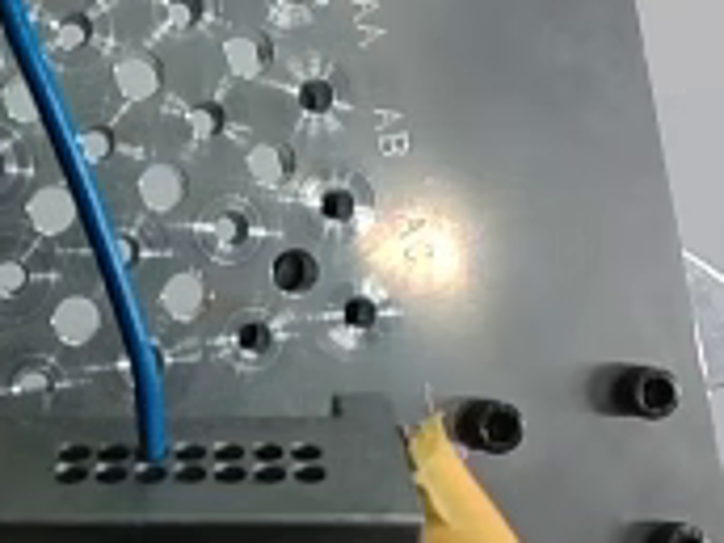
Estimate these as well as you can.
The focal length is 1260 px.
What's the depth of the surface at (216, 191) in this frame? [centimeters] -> ~22.4 centimeters
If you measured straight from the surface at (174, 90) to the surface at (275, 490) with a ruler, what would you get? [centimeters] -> ~11.7 centimeters
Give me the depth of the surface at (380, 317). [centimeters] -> ~23.3 centimeters
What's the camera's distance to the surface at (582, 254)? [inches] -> ~9.5 inches
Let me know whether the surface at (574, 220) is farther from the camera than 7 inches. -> Yep
